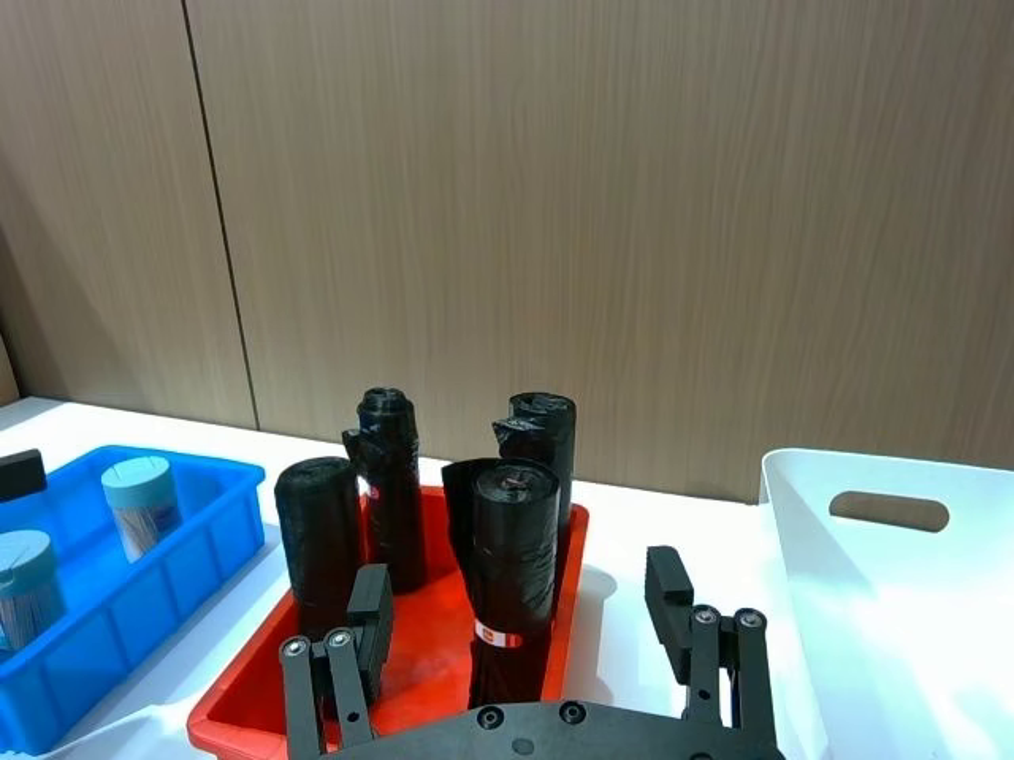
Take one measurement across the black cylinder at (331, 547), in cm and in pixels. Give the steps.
Physical span ≈ 4.0 cm
Edge pixels: (286, 553), (360, 544)
Apparent span = √((360 - 286)² + (553 - 544)²) = 75 px
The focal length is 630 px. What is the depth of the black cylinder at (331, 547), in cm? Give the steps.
Distance from the camera = focal length · physical span / apparent span = 630 · 4.0 / 75 = 33.6 cm
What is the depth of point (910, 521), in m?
0.56
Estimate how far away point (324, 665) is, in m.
0.13
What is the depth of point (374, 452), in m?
0.44
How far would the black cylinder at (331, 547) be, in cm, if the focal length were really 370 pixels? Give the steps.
Distance from the camera = focal length · physical span / apparent span = 370 · 4.0 / 75 = 19.7 cm
